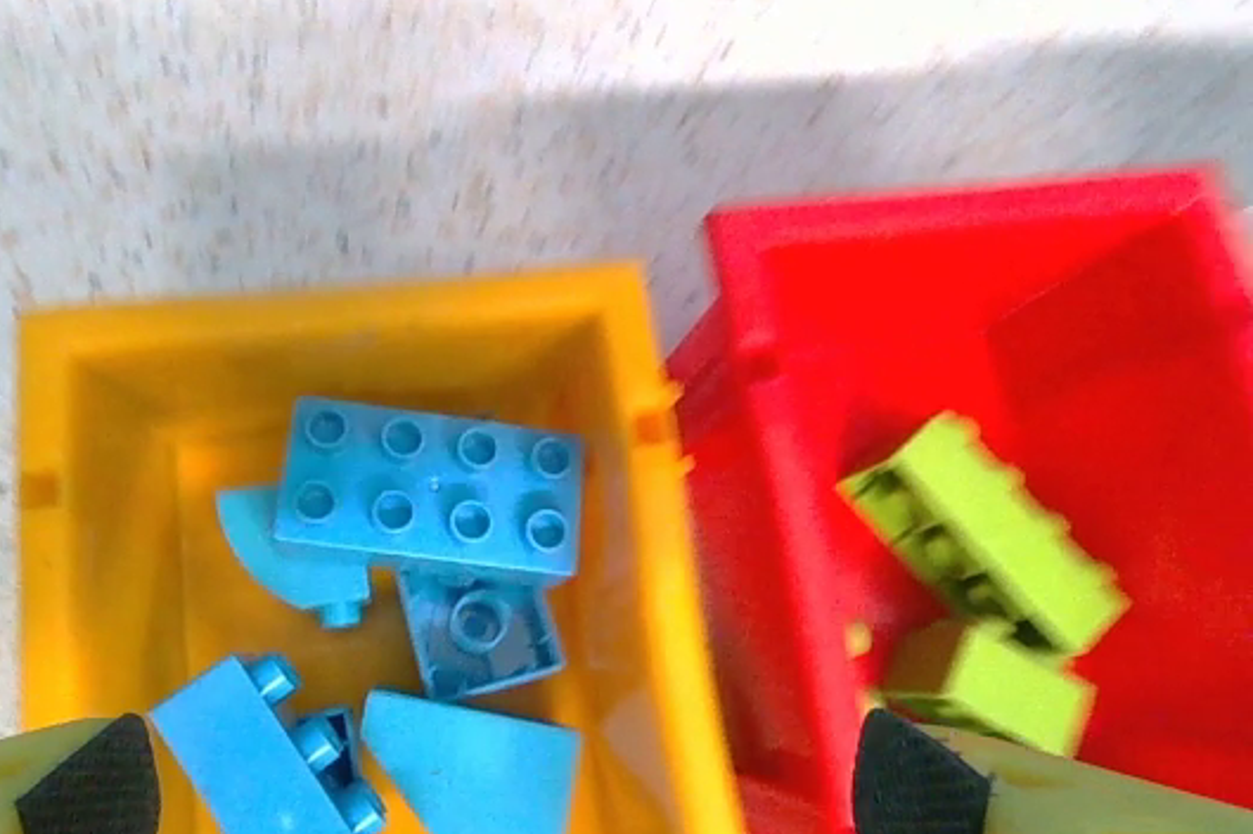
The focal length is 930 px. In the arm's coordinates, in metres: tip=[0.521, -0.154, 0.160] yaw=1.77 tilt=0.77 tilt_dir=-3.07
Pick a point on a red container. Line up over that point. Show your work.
Red container: pixel (969, 245)
Spot straight below the gripper: (445, 734)
Offset right in the image ≈ 0.112 m
Offset up in the image ≈ 0.106 m
Image right, in the arm's axes = (cos(yaw), sin(yaw)) = (cos(1.77), sin(1.77)) = (-0.198, 0.980)
Image up, in the arm's axes = (-sin(yaw), cos(yaw)) = (-0.980, -0.198)
Move = offset right × image right + offset up × image up = 0.112 × (-0.198, 0.980) + 0.106 × (-0.980, -0.198) = (-0.126, 0.089) m
Target = tip + move = (0.521, -0.154) + (-0.126, 0.089) = (0.395, -0.065) m
Length of the move = √((-0.126)² + 0.089²) = 0.154 m
Lined up to begin with (within 0.02 m)? 0.154 ≥ 0.02, so no
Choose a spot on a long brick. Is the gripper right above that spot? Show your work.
Long brick: pixel (294, 825)
Spot straight below the gripper: (445, 734)
Offset right in the image ≈ -0.029 m
Offset up in the image ≈ -0.016 m
Image right, in the arm's axes = (cos(yaw), sin(yaw)) = (cos(1.77), sin(1.77)) = (-0.198, 0.980)
Image up, in the arm's axes = (-sin(yaw), cos(yaw)) = (-0.980, -0.198)
Move = offset right × image right + offset up × image up = -0.029 × (-0.198, 0.980) + (-0.016) × (-0.980, -0.198) = (0.021, -0.025) m
Target = tip + move = (0.521, -0.154) + (0.021, -0.025) = (0.542, -0.179) m
Length of the move = √(0.021² + (-0.025)²) = 0.033 m
Lined up (within 0.02 m)? 0.033 ≥ 0.02, so no
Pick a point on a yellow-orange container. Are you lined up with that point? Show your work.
Yellow-orange container: pixel (330, 316)
Spot straight below the gripper: (445, 734)
Offset right in the image ≈ -0.026 m
Offset up in the image ≈ 0.077 m
Image right, in the arm's axes = (cos(yaw), sin(yaw)) = (cos(1.77), sin(1.77)) = (-0.198, 0.980)
Image up, in the arm's axes = (-sin(yaw), cos(yaw)) = (-0.980, -0.198)
Move = offset right × image right + offset up × image up = -0.026 × (-0.198, 0.980) + 0.077 × (-0.980, -0.198) = (-0.070, -0.041) m
Target = tip + move = (0.521, -0.154) + (-0.070, -0.041) = (0.451, -0.195) m
Length of the move = √((-0.070)² + (-0.041)²) = 0.081 m
Lined up (within 0.02 m)? 0.081 ≥ 0.02, so no
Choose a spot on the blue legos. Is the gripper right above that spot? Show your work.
Blue legos: pixel (432, 486)
Spot straight below the gripper: (445, 734)
Offset right in the image ≈ -0.005 m
Offset up in the image ≈ 0.050 m
Image right, in the arm's axes = (cos(yaw), sin(yaw)) = (cos(1.77), sin(1.77)) = (-0.198, 0.980)
Image up, in the arm's axes = (-sin(yaw), cos(yaw)) = (-0.980, -0.198)
Move = offset right × image right + offset up × image up = -0.005 × (-0.198, 0.980) + 0.050 × (-0.980, -0.198) = (-0.048, -0.015) m
Target = tip + move = (0.521, -0.154) + (-0.048, -0.015) = (0.473, -0.169) m
Length of the move = √((-0.048)² + (-0.015)²) = 0.050 m
Lined up (within 0.02 m)? 0.050 ≥ 0.02, so no
